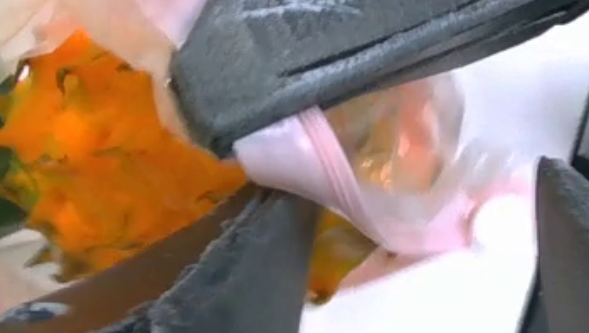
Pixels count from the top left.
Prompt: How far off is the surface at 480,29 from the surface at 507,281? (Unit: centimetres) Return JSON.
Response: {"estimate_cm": 27.5}

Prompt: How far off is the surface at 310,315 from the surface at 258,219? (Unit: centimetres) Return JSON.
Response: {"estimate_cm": 25.2}

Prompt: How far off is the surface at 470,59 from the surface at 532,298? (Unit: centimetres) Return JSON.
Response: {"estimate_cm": 26.4}

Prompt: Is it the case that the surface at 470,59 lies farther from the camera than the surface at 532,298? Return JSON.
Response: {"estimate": false}

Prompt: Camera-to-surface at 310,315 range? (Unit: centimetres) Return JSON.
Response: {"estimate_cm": 35.5}

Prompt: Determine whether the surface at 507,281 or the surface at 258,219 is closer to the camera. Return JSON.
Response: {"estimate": "surface at 258,219"}

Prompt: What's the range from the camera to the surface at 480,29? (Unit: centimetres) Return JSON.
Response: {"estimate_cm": 12.0}

